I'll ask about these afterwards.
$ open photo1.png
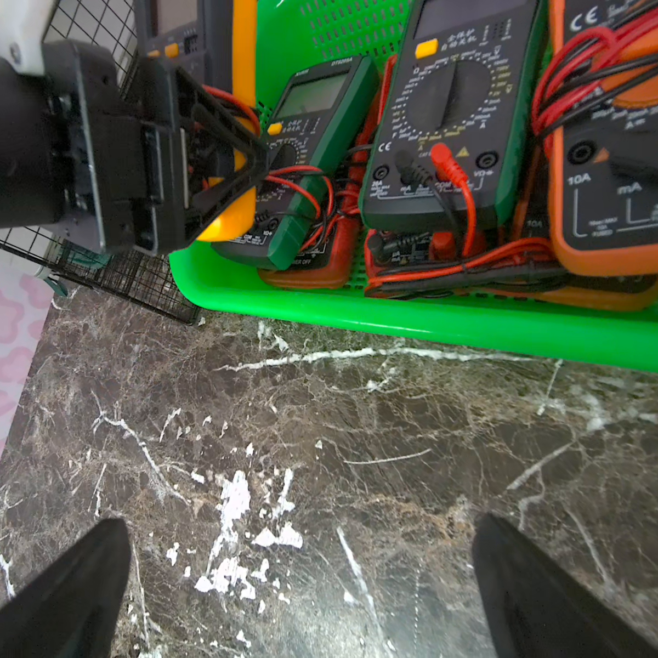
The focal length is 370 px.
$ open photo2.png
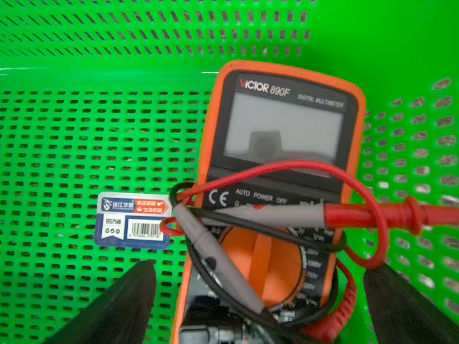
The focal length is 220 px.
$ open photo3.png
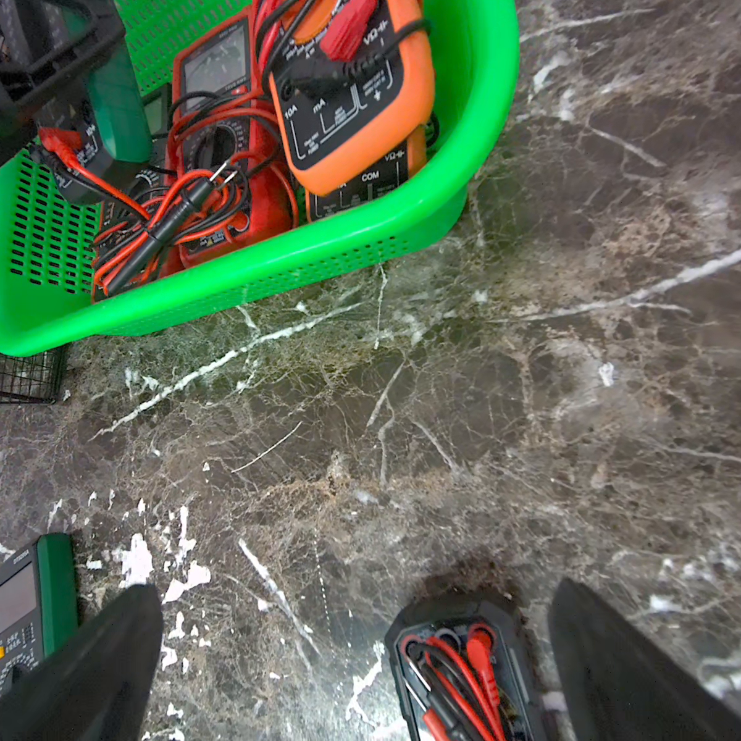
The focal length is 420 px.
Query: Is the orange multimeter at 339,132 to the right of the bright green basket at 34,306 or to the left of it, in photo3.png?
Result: Right.
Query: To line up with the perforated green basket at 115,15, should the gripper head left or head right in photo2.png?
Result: Left.
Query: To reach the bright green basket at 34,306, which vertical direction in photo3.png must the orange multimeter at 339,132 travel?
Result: Down.
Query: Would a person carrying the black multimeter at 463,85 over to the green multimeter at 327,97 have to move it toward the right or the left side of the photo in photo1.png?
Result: Left.
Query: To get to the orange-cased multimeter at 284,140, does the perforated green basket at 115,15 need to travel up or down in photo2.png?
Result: Down.
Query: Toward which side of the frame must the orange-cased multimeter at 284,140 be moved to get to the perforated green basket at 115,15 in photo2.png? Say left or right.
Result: Left.
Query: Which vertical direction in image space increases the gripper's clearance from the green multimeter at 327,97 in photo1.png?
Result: Down.
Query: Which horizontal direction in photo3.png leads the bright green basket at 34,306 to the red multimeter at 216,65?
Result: Right.
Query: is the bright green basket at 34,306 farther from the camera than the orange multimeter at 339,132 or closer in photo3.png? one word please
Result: Farther.
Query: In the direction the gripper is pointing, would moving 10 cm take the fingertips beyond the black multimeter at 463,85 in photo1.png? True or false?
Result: False.
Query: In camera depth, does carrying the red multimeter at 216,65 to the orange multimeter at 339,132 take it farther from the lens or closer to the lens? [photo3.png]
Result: Closer.
